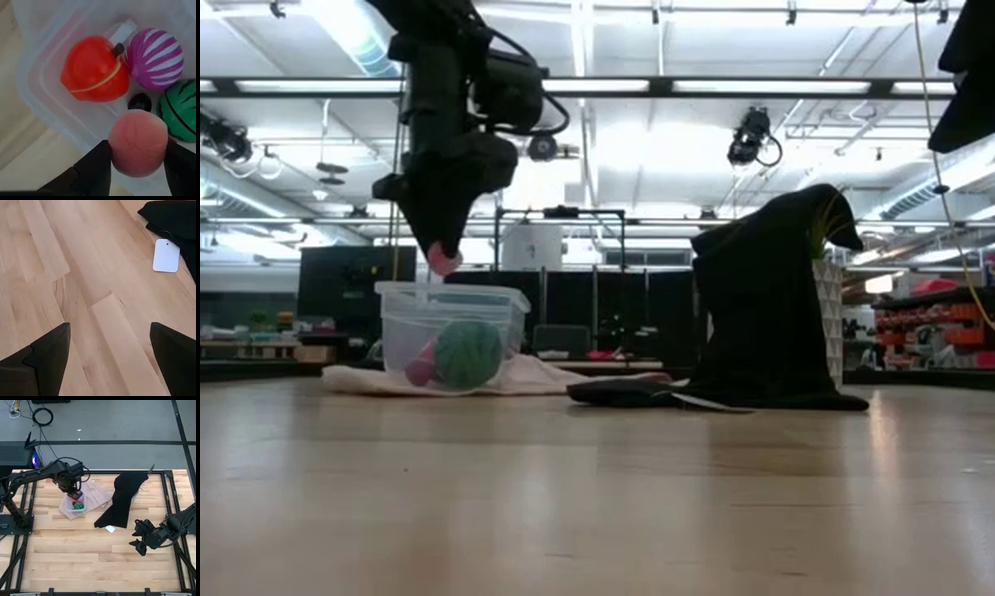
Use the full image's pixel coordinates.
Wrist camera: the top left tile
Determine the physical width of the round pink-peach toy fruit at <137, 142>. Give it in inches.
approximately 1.1 inches
